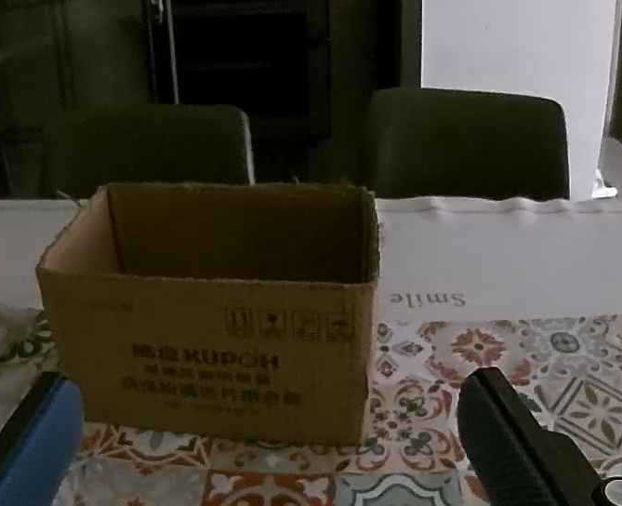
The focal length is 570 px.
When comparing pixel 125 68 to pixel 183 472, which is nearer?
pixel 183 472

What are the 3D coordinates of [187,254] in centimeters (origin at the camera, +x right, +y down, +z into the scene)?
(-11.1, 0.2, 50.7)

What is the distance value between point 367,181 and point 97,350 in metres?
0.683

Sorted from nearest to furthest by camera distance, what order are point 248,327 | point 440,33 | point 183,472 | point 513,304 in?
point 248,327 → point 183,472 → point 513,304 → point 440,33

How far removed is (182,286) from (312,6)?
149.2cm

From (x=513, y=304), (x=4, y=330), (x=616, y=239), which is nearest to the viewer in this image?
(x=4, y=330)

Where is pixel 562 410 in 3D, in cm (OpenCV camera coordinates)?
(21.3, 13.4, 44.1)

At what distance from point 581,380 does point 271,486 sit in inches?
11.38

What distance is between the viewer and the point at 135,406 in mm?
414

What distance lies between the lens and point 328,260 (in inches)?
19.63

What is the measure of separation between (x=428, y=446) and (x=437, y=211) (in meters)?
0.423

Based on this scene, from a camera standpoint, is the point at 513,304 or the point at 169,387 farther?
the point at 513,304

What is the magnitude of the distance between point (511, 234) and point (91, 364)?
0.539m

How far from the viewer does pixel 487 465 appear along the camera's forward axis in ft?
0.351

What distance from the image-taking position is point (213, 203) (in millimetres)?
480

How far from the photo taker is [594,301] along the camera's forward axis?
57.5cm

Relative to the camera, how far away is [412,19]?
1445 mm

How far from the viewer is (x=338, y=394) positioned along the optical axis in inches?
15.34

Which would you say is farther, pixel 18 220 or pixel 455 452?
pixel 18 220

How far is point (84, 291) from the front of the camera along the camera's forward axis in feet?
1.189

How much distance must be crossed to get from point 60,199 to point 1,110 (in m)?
1.126

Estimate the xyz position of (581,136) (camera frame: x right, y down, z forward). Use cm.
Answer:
(83.7, -34.6, 160.1)

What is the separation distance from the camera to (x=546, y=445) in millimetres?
94
